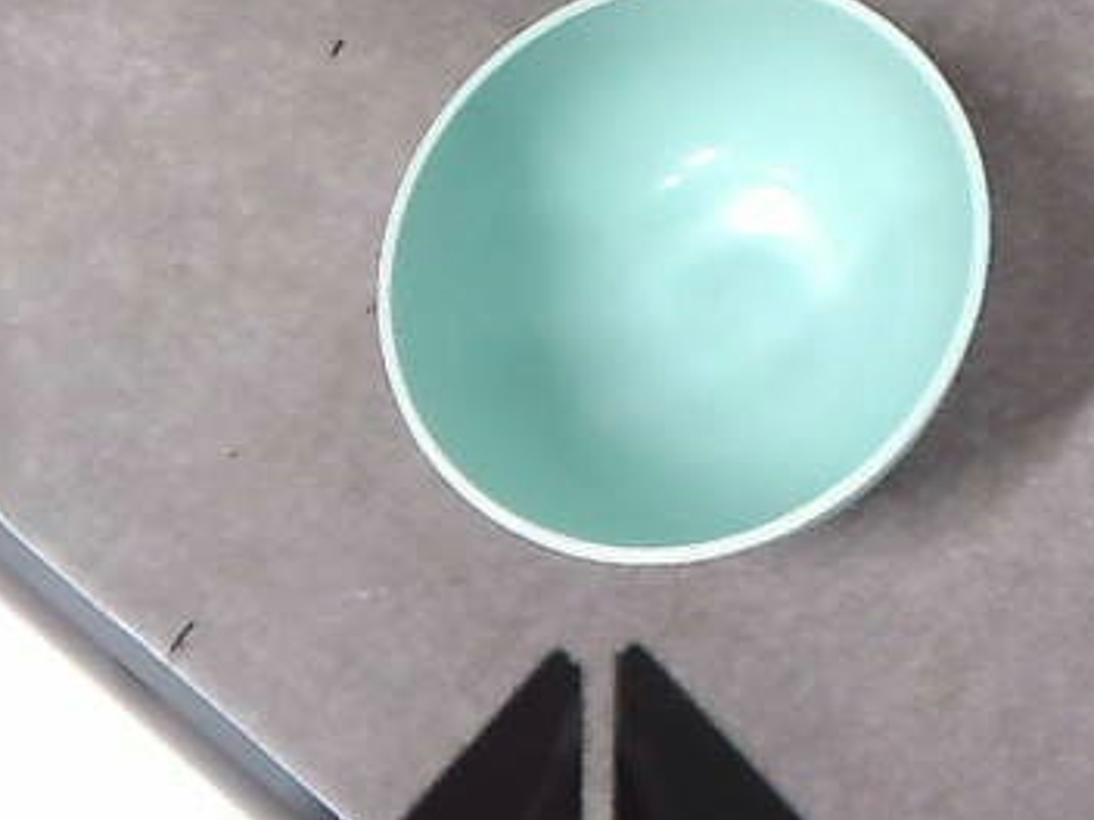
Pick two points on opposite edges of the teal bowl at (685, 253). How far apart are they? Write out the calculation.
Real size ~ 12.1 cm
Edge pixels: (380, 267), (986, 267)
Size in pixels = 986 - 380 = 606 px
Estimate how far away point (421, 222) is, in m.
0.297
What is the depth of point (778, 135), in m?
0.307
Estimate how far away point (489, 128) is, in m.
0.302
